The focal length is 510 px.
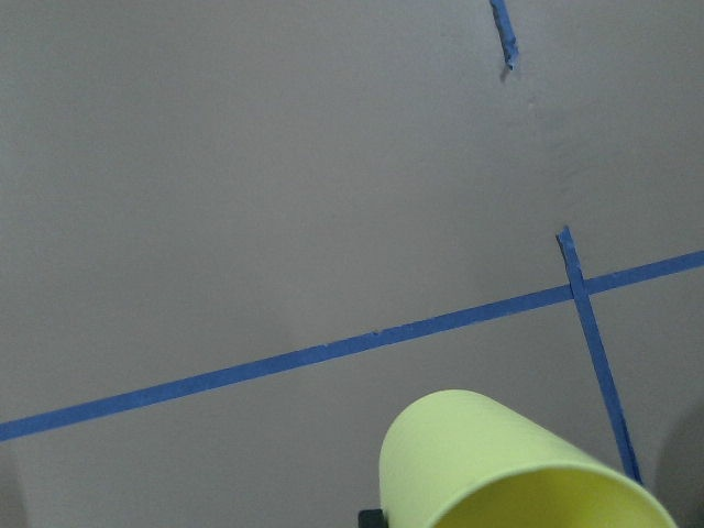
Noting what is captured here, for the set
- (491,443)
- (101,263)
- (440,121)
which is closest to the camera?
(491,443)

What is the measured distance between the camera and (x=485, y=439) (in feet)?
0.481

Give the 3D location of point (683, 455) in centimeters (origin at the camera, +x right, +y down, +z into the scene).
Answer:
(20.8, 11.9, 32.0)

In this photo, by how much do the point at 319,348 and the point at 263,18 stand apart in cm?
21.7

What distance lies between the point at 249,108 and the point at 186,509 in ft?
0.806

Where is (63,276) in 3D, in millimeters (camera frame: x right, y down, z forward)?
(-173, 6, 306)

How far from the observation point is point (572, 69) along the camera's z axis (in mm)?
347

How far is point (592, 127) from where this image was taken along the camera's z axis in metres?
0.343

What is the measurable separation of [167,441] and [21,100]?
0.228 m

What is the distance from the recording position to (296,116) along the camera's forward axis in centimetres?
32.9

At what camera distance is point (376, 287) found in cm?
31.9

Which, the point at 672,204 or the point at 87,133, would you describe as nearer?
the point at 87,133

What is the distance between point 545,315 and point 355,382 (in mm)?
127

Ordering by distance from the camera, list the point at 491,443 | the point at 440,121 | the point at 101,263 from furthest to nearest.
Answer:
1. the point at 440,121
2. the point at 101,263
3. the point at 491,443

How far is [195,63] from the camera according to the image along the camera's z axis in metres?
0.328

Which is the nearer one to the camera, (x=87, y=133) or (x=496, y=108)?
(x=87, y=133)

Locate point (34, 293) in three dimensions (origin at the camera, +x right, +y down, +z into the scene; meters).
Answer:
(-0.189, 0.016, 0.303)

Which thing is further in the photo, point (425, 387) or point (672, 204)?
point (672, 204)

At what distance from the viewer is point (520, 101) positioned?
0.342m

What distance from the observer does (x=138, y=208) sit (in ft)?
1.031

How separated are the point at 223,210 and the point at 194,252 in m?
0.032

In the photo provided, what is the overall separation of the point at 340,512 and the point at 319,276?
14.0 cm

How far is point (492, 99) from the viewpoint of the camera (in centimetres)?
34.0
